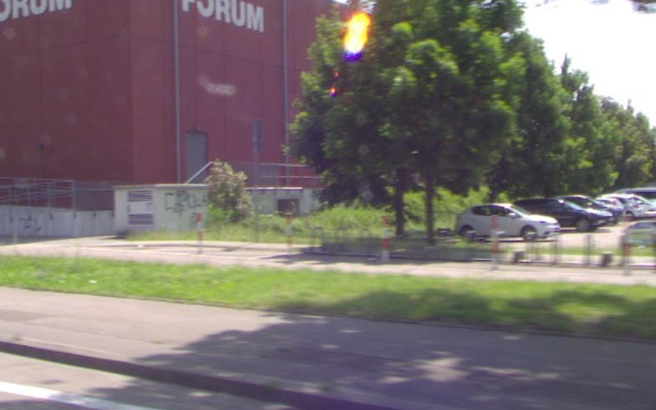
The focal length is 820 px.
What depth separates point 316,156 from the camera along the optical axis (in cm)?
3079

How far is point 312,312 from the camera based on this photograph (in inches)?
416

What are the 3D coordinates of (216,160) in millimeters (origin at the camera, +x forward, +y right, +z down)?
(37730, -5167, -1983)

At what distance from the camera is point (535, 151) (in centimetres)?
3857

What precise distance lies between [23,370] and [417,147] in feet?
48.8

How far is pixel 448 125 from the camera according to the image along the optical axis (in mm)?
20725

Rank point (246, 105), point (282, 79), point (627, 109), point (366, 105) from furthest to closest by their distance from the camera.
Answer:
point (627, 109) → point (282, 79) → point (246, 105) → point (366, 105)

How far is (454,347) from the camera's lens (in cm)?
828

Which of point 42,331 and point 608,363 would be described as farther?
point 42,331

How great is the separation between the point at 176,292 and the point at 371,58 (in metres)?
12.1

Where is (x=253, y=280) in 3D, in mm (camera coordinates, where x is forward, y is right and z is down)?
(12793, -1169, 1144)

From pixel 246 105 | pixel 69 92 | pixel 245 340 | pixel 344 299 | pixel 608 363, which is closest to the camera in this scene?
pixel 608 363

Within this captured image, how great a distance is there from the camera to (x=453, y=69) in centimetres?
2032

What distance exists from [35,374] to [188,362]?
152 centimetres

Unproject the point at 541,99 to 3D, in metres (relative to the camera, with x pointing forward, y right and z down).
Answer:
(38.57, 9.87, -4.72)

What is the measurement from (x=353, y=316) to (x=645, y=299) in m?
3.40

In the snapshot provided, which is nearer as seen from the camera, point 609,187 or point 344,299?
point 344,299

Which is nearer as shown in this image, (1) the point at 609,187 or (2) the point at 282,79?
(2) the point at 282,79

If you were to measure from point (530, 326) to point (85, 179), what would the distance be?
93.9 feet

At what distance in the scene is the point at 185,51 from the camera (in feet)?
118

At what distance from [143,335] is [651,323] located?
18.1ft

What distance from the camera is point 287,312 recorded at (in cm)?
1075

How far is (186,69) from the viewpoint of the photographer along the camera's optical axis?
118ft
